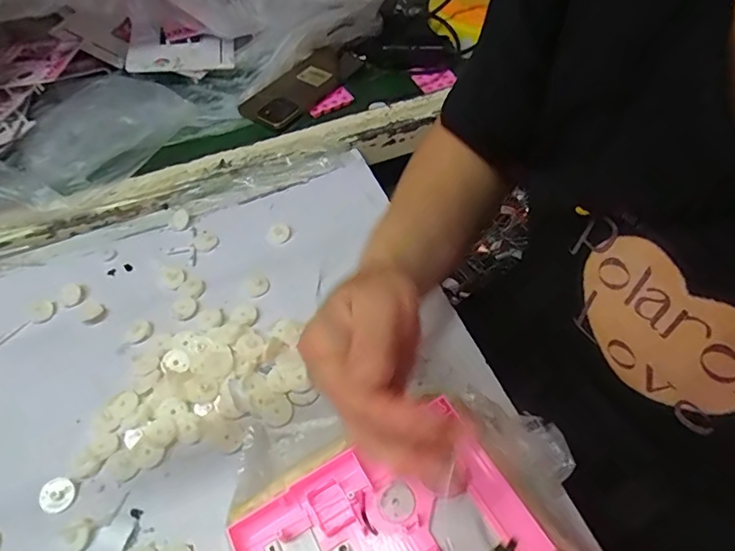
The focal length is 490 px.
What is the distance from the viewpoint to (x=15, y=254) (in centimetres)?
50.7

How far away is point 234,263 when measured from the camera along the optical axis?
19.03 inches

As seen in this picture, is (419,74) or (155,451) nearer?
(155,451)

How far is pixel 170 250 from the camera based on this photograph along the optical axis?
1.623ft

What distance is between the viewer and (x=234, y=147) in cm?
57.4

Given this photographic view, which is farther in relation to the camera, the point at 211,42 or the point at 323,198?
the point at 211,42

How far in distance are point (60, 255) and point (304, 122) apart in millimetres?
305

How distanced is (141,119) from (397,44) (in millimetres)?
351

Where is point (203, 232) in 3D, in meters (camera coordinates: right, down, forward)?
(-0.171, -0.045, 0.507)

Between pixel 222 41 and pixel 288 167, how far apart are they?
25.3 cm

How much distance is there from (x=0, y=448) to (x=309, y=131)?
42.0cm

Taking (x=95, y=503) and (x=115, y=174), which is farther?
(x=115, y=174)

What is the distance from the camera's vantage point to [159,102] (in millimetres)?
623

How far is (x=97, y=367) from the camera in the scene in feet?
1.382

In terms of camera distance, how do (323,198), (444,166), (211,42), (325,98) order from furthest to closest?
(211,42) > (325,98) > (323,198) > (444,166)

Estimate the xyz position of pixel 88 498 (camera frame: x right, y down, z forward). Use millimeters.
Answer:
(-204, 163, 357)

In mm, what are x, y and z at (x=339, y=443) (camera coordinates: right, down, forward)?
(-18, 112, 326)

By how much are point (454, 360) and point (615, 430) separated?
0.148 metres

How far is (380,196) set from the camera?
515 mm

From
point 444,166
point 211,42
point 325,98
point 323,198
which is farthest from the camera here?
point 211,42

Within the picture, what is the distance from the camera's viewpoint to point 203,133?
0.601m

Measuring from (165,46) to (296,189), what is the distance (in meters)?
0.327

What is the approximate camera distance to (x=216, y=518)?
0.343m
